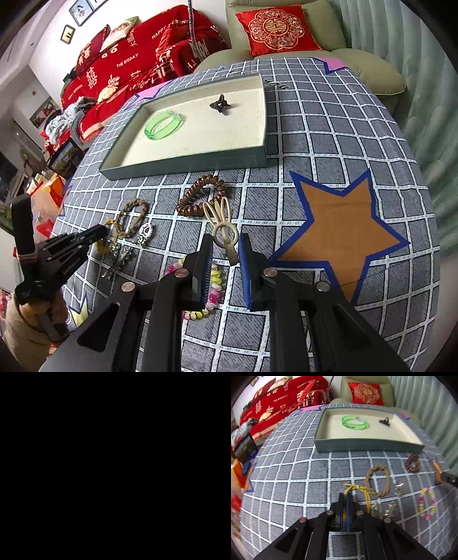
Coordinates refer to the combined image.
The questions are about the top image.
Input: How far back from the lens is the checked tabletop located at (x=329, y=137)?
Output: 7.7 inches
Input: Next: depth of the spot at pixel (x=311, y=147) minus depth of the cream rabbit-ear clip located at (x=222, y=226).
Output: 2.6 inches
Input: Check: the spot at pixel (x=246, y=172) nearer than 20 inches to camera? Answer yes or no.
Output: Yes
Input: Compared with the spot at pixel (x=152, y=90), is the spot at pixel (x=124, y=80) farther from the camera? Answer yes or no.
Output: Yes
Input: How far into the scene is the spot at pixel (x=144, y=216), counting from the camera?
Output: 8.5 inches
